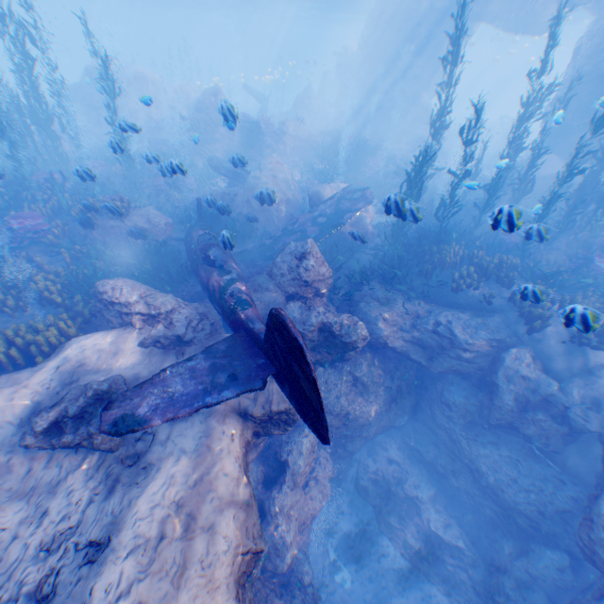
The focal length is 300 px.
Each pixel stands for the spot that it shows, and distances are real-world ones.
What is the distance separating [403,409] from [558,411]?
4.41 meters

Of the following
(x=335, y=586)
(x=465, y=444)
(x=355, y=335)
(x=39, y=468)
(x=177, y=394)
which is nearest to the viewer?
(x=177, y=394)

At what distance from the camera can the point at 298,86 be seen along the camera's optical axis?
5938 centimetres

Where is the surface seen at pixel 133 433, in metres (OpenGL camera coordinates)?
(-3.09, -2.41, -5.54)

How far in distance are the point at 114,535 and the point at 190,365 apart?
241 cm

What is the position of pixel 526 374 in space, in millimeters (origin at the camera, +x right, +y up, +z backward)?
(6413, -2066, -8641)

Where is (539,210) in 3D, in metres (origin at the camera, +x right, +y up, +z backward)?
(8.28, 3.18, -10.53)

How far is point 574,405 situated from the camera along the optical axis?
8117 millimetres

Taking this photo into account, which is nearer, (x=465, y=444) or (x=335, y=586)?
(x=465, y=444)

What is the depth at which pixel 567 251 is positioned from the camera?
1250cm

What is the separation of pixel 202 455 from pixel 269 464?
10.9 ft

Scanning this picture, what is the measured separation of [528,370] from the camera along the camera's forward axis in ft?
28.3

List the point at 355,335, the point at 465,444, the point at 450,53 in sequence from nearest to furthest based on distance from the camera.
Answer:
the point at 355,335 < the point at 465,444 < the point at 450,53

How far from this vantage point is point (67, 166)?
53.6ft

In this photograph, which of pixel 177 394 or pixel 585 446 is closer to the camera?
pixel 177 394

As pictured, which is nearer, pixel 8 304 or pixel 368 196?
pixel 8 304

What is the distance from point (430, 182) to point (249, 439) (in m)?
24.0

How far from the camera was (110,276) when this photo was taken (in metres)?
9.70

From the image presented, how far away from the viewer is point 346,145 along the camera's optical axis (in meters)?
22.8

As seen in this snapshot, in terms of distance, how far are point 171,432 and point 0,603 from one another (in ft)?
8.61

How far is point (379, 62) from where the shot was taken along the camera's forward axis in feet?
91.8

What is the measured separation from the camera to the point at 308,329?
7.55 m

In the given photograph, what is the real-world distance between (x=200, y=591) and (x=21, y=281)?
958 cm
